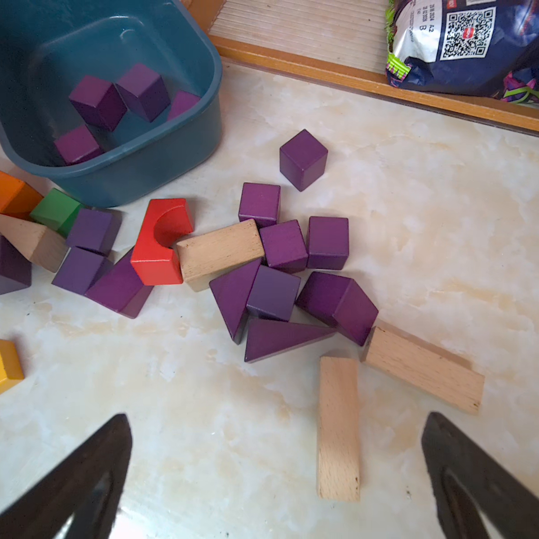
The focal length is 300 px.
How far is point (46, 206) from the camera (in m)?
0.247
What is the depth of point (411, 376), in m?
0.199
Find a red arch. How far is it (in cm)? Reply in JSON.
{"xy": [163, 261], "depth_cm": 20.1}
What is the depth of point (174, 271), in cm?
20.9
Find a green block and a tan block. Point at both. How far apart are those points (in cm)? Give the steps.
Green block: pixel (55, 209), depth ≈ 24.6 cm
Tan block: pixel (221, 251), depth ≈ 21.7 cm
Difference in the image plane ≈ 14.4 cm
Depth difference = 24.6 − 21.7 = 2.9 cm
Straight-line distance = √(difference in the image plane² + depth difference²) = √(14.4² + 2.9²) = 14.7 cm
